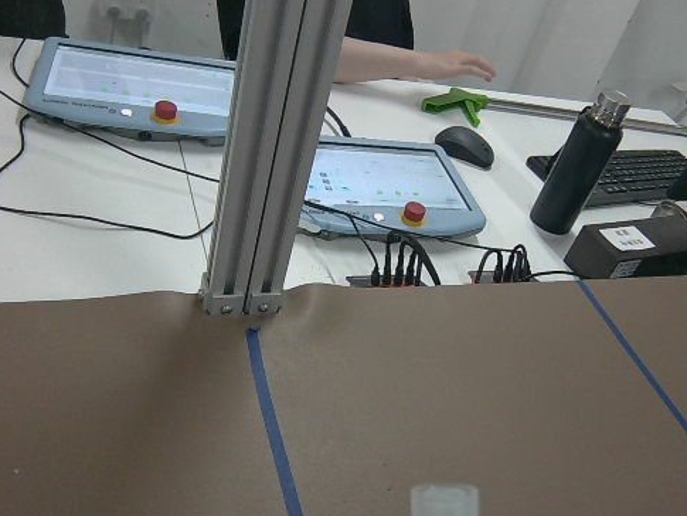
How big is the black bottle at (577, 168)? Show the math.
Real span ≈ 22.8 cm
Endpoints: (545, 228), (618, 92)
Span in the image = √((618 - 545)² + (228 - 92)²) = 154 px
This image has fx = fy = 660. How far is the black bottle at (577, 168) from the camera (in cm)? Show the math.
Depth = focal length × real span / span in the image = 660 × 22.8 / 154 = 97.7 cm
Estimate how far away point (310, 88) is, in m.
0.451
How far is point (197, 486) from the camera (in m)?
0.451
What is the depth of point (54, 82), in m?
0.904
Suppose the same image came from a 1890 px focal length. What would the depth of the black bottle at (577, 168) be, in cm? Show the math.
Depth = focal length × real span / span in the image = 1890 × 22.8 / 154 = 279.8 cm
